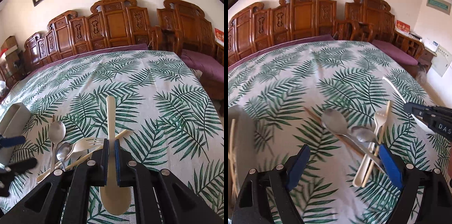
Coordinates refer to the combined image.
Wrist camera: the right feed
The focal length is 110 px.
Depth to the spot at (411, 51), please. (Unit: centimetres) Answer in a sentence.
The estimated depth of the spot at (411, 51) from the camera is 86.9 centimetres.
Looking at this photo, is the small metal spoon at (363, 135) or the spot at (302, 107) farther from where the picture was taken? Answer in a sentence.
Of the pair the small metal spoon at (363, 135) and the spot at (302, 107), the one farther out is the spot at (302, 107).
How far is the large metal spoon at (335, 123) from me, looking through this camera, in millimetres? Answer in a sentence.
The z-distance from the camera to the large metal spoon at (335, 123) is 178 millimetres.
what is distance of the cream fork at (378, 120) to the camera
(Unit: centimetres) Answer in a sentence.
The estimated depth of the cream fork at (378, 120) from the camera is 17.6 centimetres.
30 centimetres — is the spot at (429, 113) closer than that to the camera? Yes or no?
Yes.
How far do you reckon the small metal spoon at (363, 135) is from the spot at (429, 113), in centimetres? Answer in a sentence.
The actual distance between the small metal spoon at (363, 135) and the spot at (429, 113) is close to 11.5 centimetres.
